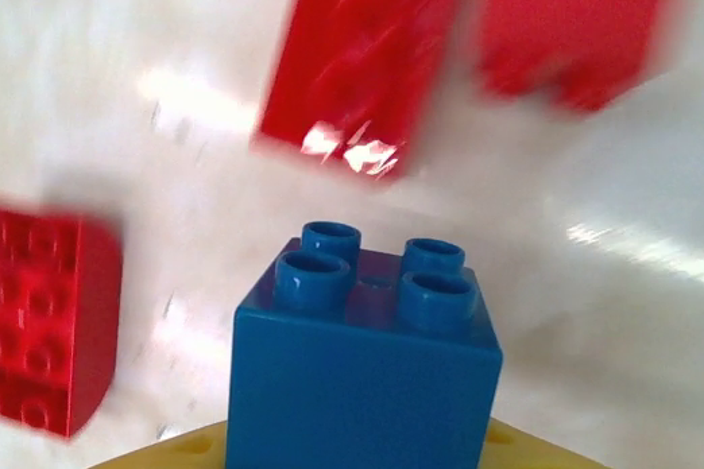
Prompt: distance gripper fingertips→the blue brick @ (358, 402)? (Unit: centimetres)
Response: 3.6 centimeters

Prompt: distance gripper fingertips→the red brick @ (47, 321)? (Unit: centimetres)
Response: 9.1 centimeters

